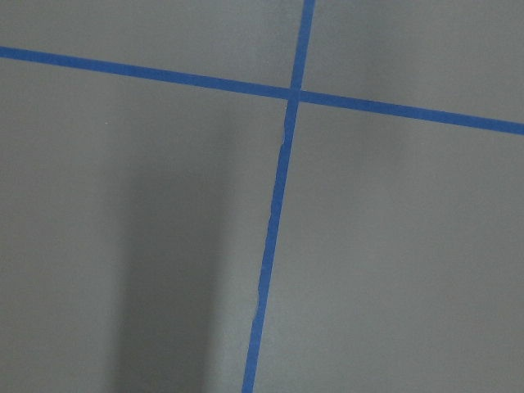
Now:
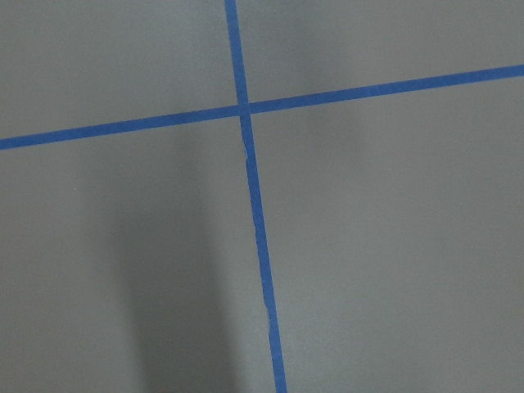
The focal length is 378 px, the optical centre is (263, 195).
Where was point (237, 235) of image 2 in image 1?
[251, 216]
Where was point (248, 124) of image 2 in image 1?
[294, 110]
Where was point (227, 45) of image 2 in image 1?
[296, 26]
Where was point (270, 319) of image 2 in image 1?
[258, 307]
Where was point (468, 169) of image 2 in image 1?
[495, 218]
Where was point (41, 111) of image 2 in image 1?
[94, 37]
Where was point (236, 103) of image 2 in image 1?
[288, 86]
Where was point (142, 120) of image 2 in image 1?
[191, 76]
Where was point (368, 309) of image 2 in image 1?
[357, 324]
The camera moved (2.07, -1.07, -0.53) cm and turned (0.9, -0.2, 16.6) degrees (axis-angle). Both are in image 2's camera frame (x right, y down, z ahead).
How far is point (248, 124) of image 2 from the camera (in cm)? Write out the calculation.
Same point in image 1: (294, 110)
Lens distortion: small
Without the rotation = (294, 110) rotated by (-0.9, 0.2, -16.6) degrees = (271, 111)
Shift in x = 271 − 248 = 23 px
Pixels from centre = 271 − 263 = 8 px
Depth = (focal length × move right − pixels from centre × move ahead) / shift = (378 × 2.07 − 8 × (-0.53)) / 23 = (782.46 − (-4.24)) / 23 = 786.7 / 23 = 34.2 cm
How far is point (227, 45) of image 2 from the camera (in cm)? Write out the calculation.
Same point in image 1: (296, 26)
Lens distortion: small
Without the rotation = (296, 26) rotated by (-0.9, 0.2, -16.6) degrees = (249, 30)
Shift in x = 249 − 227 = 22 px
Pixels from centre = 249 − 263 = -14 px
Depth = (focal length × move right − pixels from centre × move ahead) / shift = (378 × 2.07 − (-14) × (-0.53)) / 22 = (782.46 − 7.42) / 22 = 775.04 / 22 = 35.2 cm
